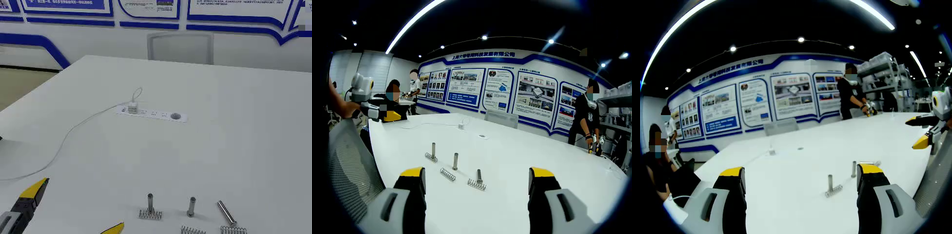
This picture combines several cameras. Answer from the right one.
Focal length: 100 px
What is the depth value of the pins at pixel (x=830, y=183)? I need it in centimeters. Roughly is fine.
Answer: Roughly 23 cm.
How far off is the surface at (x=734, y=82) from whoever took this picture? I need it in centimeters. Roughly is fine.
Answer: Looks like 198 cm.
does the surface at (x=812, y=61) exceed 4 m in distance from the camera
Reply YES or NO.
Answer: NO.
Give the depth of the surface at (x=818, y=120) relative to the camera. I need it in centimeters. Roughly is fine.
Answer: 249 cm or so.
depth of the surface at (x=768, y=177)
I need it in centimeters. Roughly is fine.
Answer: About 35 cm from the camera.
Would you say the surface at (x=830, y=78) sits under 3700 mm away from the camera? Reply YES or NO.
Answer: YES.
